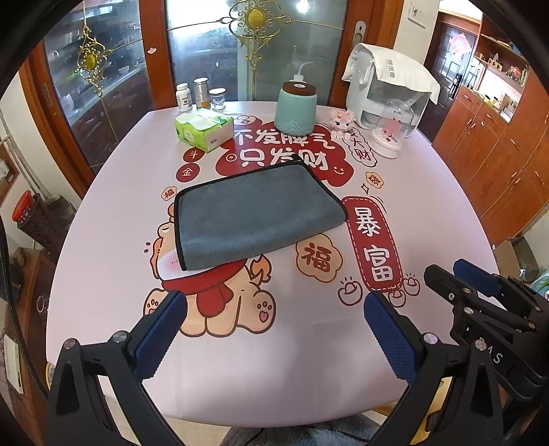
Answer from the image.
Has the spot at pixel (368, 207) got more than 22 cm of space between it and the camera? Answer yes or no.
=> Yes
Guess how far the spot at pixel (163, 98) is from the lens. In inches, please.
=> Roughly 24.1 in
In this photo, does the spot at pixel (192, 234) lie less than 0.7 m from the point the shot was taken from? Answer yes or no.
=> Yes
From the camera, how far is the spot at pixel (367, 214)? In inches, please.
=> Roughly 16.0 in
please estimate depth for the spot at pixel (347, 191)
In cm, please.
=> Roughly 43.7 cm
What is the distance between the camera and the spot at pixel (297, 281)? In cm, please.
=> Roughly 32.3 cm
